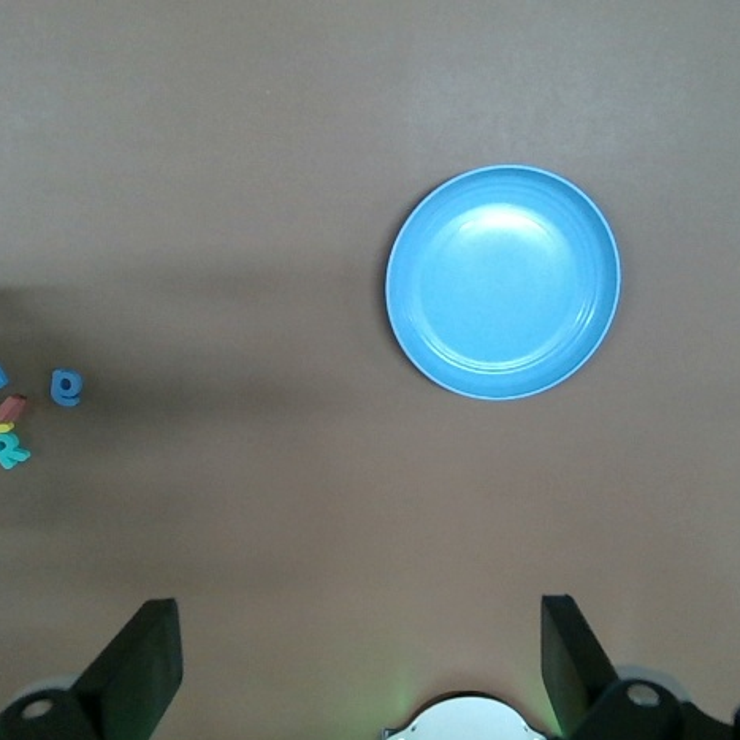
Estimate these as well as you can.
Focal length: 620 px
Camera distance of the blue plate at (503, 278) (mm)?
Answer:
About 532 millimetres from the camera.
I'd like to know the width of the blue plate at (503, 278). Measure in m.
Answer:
It measures about 0.195 metres.
